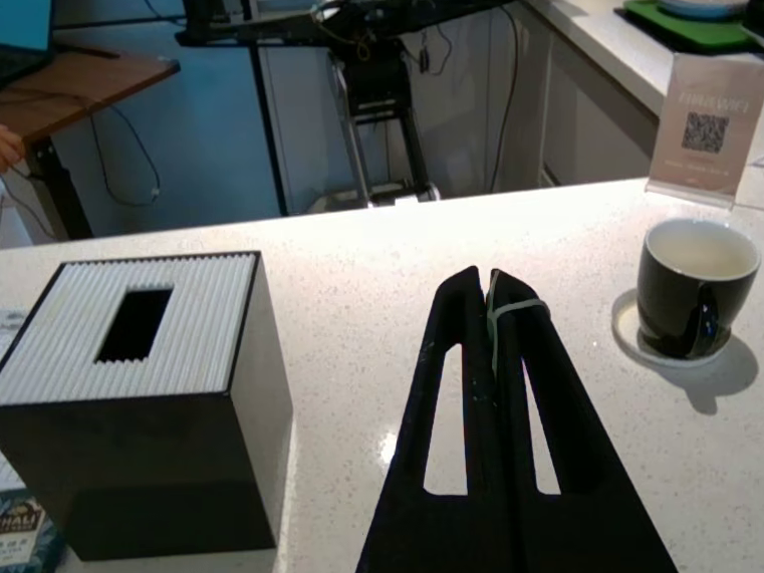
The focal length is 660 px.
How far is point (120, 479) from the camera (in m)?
0.357
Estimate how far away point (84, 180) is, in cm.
174.6
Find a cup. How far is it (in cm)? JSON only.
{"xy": [697, 286], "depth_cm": 49.7}
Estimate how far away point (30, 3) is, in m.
1.305
